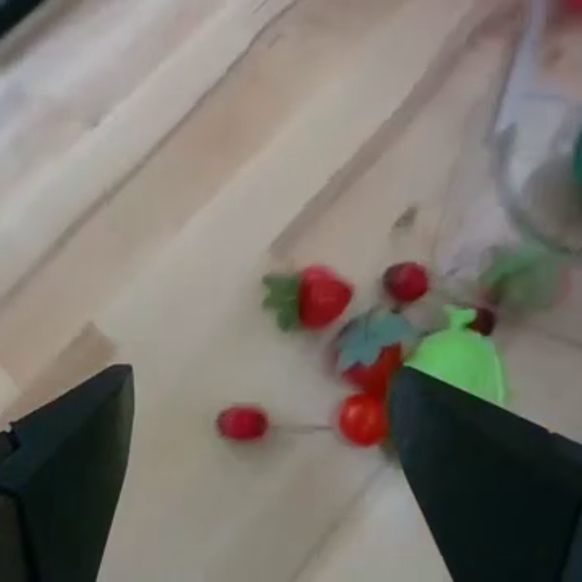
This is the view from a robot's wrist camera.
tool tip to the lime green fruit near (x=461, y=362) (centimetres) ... 16.4
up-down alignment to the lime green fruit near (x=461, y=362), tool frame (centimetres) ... down: 5.4
